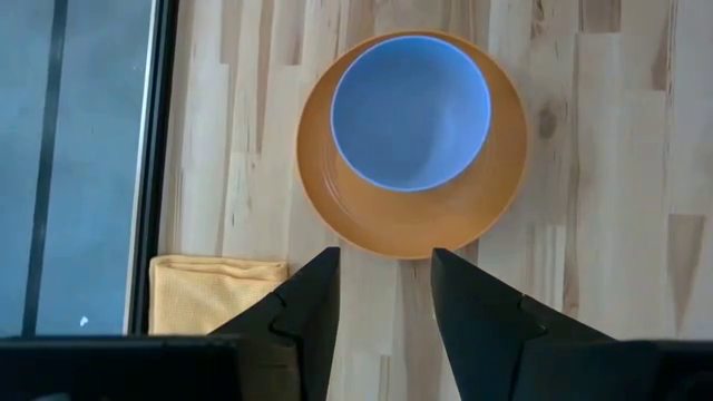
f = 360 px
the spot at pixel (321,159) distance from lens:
0.432 metres
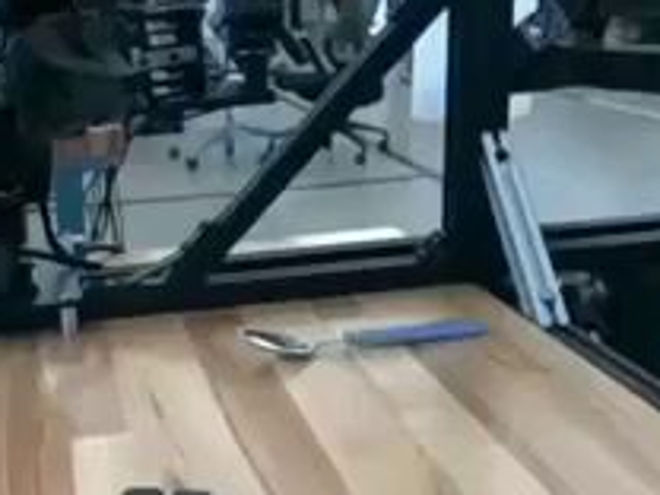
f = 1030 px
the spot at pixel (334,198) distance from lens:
3.907 metres
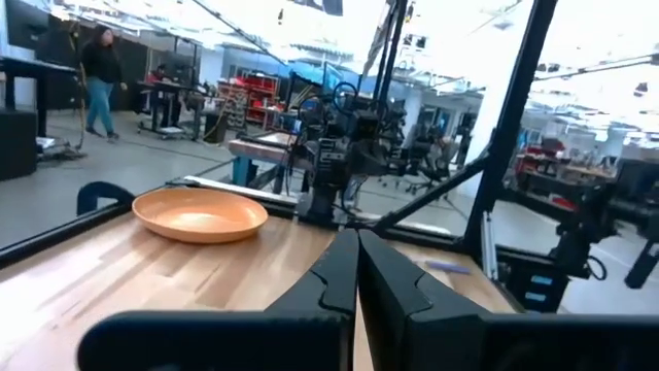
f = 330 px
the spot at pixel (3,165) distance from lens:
2.877 metres
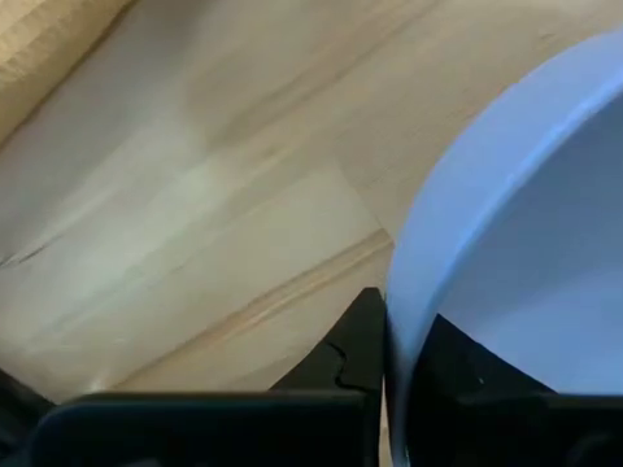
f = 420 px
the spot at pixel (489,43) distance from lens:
0.123 metres
